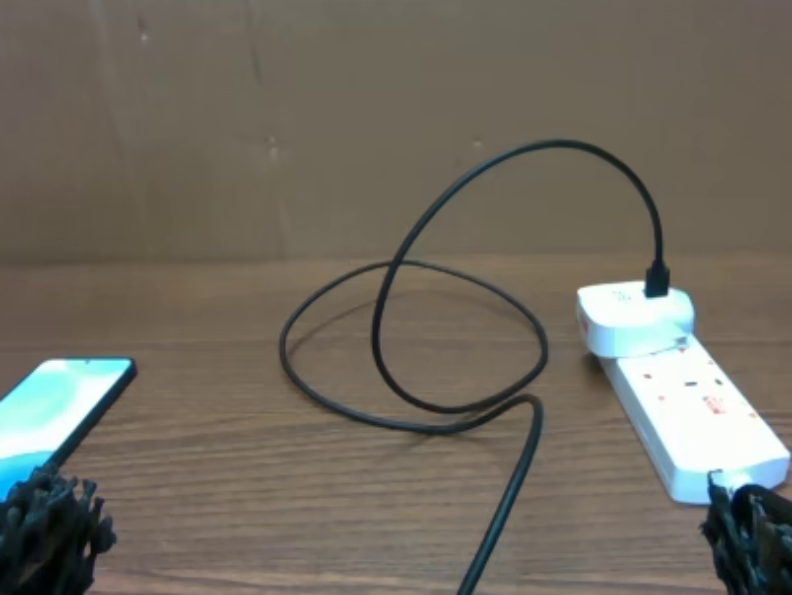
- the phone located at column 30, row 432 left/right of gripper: Left.
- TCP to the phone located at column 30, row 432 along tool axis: 24.9 centimeters.
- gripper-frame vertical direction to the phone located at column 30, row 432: Down.
